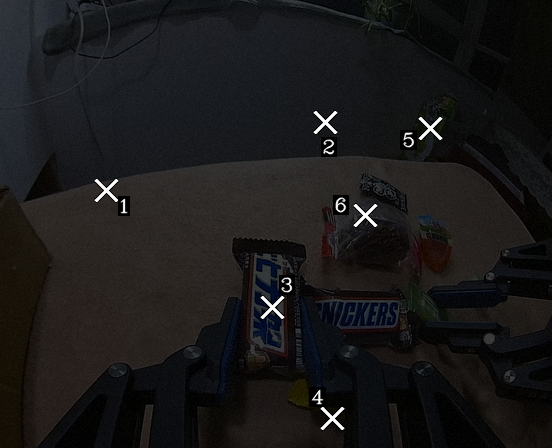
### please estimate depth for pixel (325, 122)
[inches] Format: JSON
{"value_in": 25.5}

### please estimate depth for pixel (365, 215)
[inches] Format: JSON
{"value_in": 6.2}

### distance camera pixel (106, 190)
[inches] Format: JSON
{"value_in": 6.7}

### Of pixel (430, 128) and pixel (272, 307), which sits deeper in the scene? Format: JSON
{"value": "pixel (430, 128)"}

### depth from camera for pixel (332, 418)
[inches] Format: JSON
{"value_in": 3.6}

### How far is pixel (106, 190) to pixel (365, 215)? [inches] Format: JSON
{"value_in": 7.8}

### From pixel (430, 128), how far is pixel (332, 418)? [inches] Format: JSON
{"value_in": 34.0}

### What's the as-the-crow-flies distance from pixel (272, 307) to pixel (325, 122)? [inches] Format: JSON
{"value_in": 25.4}

